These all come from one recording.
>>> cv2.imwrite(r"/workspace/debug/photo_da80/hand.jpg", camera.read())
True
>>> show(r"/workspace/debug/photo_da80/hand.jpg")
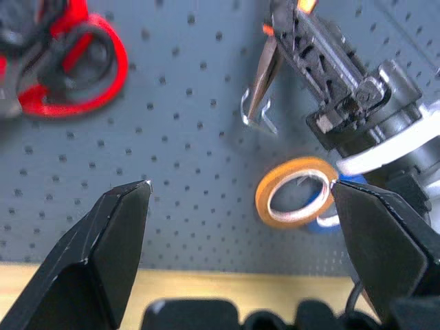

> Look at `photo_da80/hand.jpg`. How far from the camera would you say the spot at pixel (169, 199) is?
291 millimetres
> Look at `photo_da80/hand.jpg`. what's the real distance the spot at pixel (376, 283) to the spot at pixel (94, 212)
83 millimetres
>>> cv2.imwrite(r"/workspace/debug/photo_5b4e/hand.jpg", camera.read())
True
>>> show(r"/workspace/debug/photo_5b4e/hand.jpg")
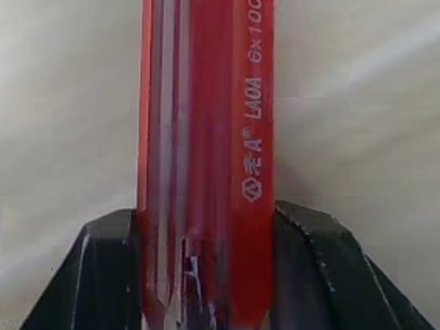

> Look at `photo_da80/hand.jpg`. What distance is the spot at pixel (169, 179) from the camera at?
274 millimetres
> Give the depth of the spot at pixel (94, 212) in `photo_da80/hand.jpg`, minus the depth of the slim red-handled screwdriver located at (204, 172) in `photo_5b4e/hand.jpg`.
-21 millimetres
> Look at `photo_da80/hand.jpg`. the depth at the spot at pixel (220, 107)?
238 millimetres
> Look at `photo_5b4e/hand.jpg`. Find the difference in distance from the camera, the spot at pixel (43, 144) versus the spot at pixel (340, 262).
35 millimetres
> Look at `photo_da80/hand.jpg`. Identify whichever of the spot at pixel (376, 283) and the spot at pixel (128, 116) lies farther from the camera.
The spot at pixel (128, 116)
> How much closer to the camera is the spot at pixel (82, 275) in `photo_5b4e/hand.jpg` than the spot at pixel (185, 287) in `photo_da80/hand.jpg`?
288 millimetres
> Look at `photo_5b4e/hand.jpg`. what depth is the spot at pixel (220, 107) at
96 millimetres
